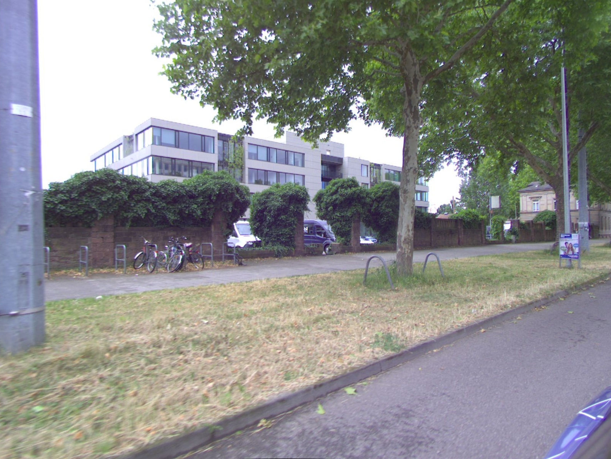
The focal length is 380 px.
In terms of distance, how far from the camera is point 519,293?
26.1 ft

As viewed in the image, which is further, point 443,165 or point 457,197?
point 457,197

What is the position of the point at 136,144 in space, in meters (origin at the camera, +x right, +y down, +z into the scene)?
(-24.06, -11.59, 52.69)

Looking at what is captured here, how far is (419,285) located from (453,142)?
67.0 ft

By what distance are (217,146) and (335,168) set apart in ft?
98.3

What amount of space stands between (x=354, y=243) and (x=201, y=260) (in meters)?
10.6

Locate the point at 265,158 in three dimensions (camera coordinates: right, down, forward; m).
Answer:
(-6.62, -11.21, 61.70)

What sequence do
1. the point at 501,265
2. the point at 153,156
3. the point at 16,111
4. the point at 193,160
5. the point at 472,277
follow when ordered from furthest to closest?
the point at 193,160
the point at 153,156
the point at 501,265
the point at 472,277
the point at 16,111

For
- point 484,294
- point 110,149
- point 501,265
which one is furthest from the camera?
point 110,149

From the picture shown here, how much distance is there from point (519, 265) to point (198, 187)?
1280cm

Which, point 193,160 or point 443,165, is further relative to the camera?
point 193,160

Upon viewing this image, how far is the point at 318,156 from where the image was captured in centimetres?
6992

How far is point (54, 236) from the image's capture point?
1207 cm

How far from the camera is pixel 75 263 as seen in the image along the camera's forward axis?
41.0 ft

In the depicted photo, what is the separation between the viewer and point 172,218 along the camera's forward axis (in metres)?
14.6

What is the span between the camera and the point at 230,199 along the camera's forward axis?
643 inches

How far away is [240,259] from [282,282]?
7.23 meters

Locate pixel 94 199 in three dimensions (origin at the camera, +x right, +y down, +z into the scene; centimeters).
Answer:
(-721, -99, 1258)

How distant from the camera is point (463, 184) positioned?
71935mm

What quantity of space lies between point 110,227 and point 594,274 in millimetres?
15521

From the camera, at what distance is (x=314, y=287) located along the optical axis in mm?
9142

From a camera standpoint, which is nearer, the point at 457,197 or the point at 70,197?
the point at 70,197

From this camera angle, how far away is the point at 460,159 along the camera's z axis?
94.6 ft
